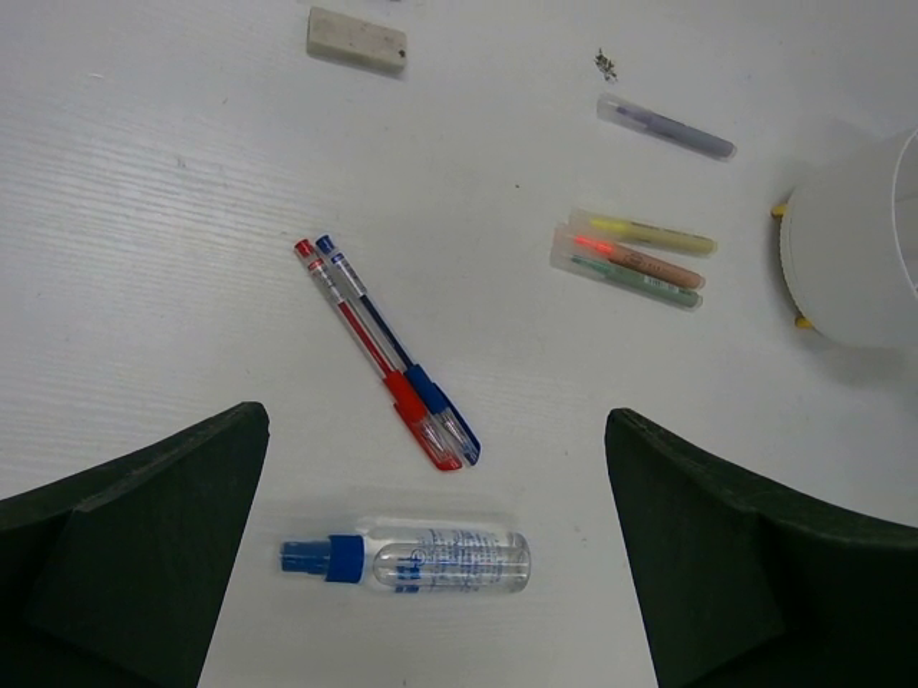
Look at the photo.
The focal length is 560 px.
Operator: How much do the fingers need to go left or right to get in line with the white round container at pixel (849, 225)?
Robot: Right: 26.2 cm
Operator: Teleop check — nudging the hand 10 cm forward, would it still be short of the white round container at pixel (849, 225)? (Y/N)
Robot: Y
Operator: What's the forward offset of the blue pen at pixel (428, 390) from the fingertips along the tool axis?
Robot: About 9.7 cm
Operator: My fingers vs the blue pen at pixel (428, 390): how far apart, left to right?
Robot: Left: 0.9 cm
